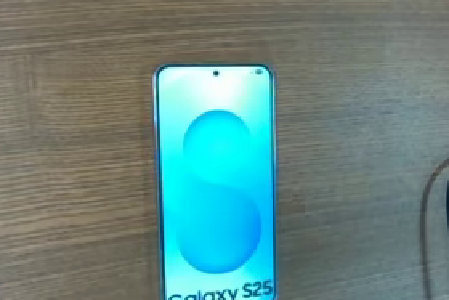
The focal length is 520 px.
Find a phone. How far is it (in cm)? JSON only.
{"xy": [214, 98], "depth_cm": 29.5}
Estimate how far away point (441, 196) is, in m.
0.368
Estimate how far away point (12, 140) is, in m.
0.267
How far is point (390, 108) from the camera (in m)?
0.349
